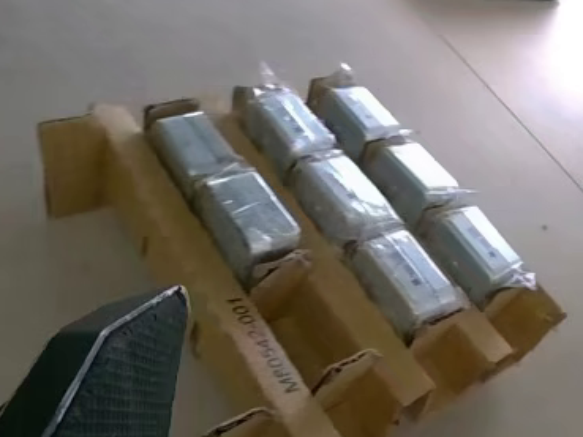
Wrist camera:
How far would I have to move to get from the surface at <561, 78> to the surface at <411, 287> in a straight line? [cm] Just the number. 36.3
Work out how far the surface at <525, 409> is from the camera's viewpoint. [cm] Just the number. 27.6
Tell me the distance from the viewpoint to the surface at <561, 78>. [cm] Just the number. 52.5
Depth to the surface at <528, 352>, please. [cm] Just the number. 30.2
